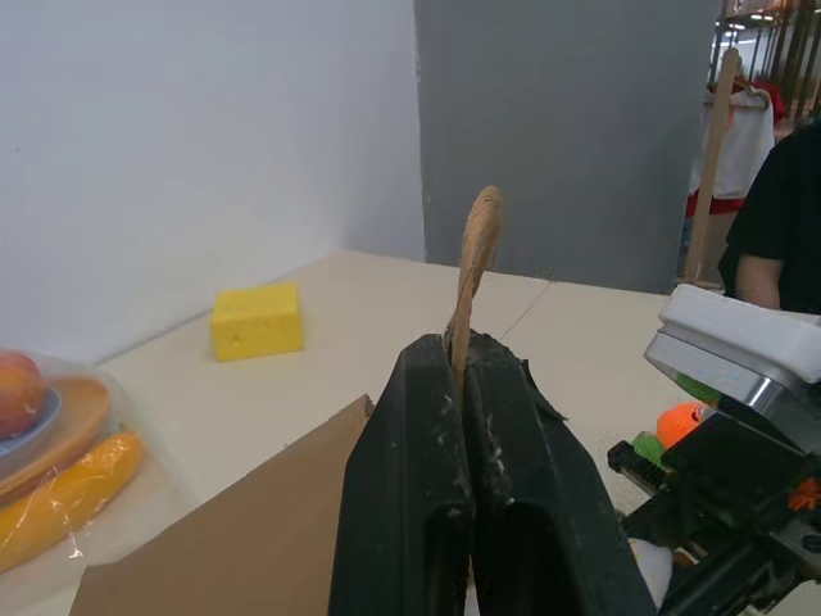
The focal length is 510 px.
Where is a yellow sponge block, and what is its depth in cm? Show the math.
Location: (254, 321)
Endpoints: (212, 327), (300, 316)
Span in pixels = sqrt((300 - 212)^2 + (327 - 316)^2) = 89 px
True span ≈ 10.3 cm
Distance from the camera = focal length * true span / span in pixels = 510 * 10.3 / 89 = 59.0 cm
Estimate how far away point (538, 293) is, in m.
0.74
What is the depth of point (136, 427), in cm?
47.0
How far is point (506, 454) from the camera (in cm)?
6.2
